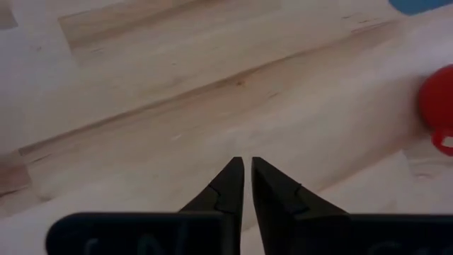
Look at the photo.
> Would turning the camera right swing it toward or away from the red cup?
toward
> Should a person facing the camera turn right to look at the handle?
no
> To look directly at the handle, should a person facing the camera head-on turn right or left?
left
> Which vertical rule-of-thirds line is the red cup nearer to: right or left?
right
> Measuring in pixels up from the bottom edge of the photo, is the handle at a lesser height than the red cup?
yes
